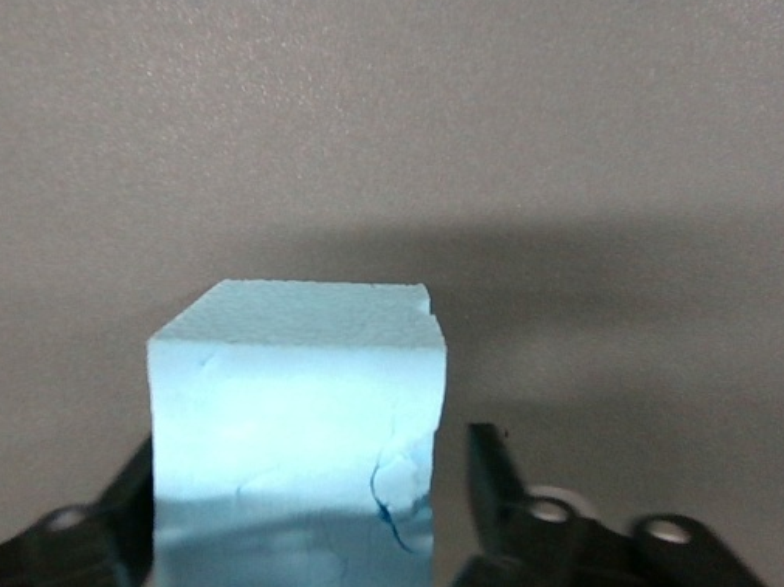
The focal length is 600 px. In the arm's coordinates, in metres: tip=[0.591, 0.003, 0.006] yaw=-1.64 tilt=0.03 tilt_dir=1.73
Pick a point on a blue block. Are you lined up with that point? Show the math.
Blue block: pixel (296, 394)
Where the gripper would land: (331, 456)
Gap right in the image ≈ 0.001 m
Gap up in the image ≈ 0.042 m
Image right, in the arm's axes = (cos(yaw), sin(yaw)) = (cos(-1.64), sin(-1.64)) = (-0.069, -0.998)
Image up, in the arm's axes = (-sin(yaw), cos(yaw)) = (0.998, -0.069)
Move = gap right * image right + gap up * image up = 0.001 * (-0.069, -0.998) + 0.042 * (0.998, -0.069) = (0.042, -0.004) m
Goal = tip + move = (0.591, 0.003) + (0.042, -0.004) = (0.633, -0.001) m
Length of the move = sqrt(0.042^2 + (-0.004)^2) = 0.042 m
Lined up (within 0.02 m)? 0.042 >= 0.02, so no
